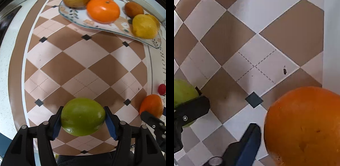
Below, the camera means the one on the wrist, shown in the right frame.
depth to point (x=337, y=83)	11.9 centimetres
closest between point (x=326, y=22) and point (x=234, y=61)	point (x=326, y=22)
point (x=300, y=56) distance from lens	13.4 centimetres
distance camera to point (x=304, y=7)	13.1 centimetres
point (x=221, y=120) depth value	18.1 centimetres
